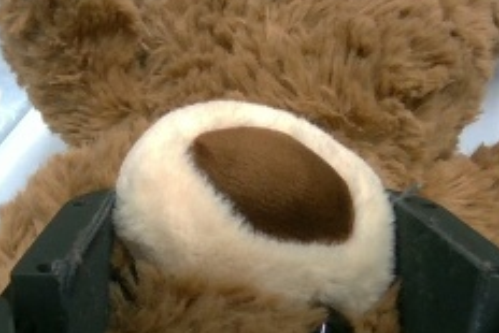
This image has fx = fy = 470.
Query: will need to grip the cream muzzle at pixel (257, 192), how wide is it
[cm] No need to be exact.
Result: around 6 cm
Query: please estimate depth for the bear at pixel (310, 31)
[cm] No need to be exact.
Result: around 16 cm
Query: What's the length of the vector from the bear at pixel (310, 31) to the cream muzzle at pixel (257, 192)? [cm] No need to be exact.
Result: around 9 cm
